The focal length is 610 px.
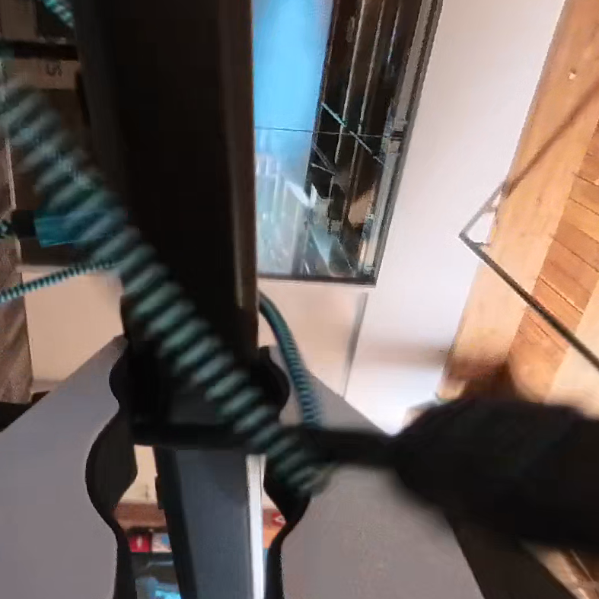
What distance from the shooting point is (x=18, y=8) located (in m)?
3.534

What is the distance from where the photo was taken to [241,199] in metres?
0.102

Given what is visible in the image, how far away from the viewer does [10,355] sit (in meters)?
3.799

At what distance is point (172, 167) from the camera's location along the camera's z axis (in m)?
0.097

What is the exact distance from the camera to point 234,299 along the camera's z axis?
11.0 cm

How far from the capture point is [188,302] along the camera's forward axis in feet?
0.356

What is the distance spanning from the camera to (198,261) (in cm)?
10.5

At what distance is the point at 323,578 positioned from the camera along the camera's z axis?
0.073m
